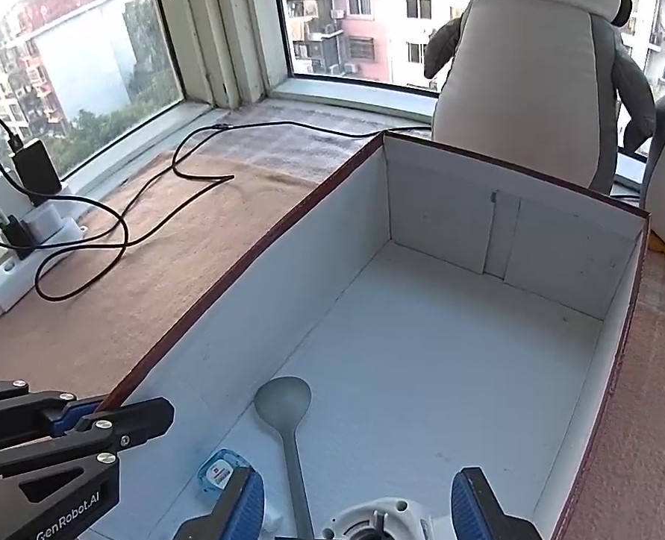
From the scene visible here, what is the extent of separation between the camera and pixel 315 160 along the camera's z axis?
0.502 metres

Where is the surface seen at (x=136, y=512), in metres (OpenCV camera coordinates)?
(-0.109, 0.126, 0.207)

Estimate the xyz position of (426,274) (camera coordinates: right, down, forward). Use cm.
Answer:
(7.2, 0.2, 35.0)

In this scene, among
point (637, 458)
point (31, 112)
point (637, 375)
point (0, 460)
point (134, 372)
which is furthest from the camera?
point (31, 112)

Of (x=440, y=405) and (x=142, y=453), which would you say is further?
(x=440, y=405)

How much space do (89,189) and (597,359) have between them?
56.4cm

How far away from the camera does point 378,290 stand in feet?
1.123

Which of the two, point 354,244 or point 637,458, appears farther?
point 354,244

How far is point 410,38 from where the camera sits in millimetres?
525

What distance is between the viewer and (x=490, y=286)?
33.4cm

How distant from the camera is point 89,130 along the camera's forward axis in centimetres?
53.8

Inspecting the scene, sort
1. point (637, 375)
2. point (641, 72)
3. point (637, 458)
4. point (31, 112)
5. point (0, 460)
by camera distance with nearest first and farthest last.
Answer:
1. point (0, 460)
2. point (637, 458)
3. point (637, 375)
4. point (641, 72)
5. point (31, 112)

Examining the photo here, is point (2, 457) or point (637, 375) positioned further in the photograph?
point (637, 375)

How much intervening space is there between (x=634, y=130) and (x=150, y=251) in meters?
0.457

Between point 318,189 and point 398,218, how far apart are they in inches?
4.12

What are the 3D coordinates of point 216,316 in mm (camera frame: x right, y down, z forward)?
(-58, 22, 226)

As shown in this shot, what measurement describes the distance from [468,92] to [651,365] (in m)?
0.268

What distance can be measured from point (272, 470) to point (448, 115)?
0.332m

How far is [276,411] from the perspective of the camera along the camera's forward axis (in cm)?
27.2

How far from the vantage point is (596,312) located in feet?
0.970

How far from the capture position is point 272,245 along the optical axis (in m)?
0.249

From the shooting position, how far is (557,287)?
1.006ft

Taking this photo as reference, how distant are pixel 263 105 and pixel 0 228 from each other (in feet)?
1.276
